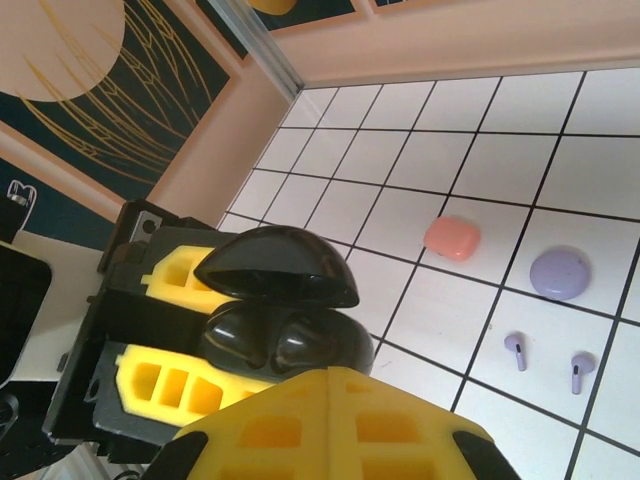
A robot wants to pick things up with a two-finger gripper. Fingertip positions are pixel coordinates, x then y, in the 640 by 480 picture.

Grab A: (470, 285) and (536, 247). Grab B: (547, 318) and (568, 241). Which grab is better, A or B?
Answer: B

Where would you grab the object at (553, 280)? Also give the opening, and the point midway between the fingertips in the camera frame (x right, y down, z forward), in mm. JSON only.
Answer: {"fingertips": [[519, 283], [603, 273]], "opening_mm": 70, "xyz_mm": [232, 33, 378]}

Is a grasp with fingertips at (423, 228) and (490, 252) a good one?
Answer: Yes

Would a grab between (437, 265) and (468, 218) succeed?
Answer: Yes

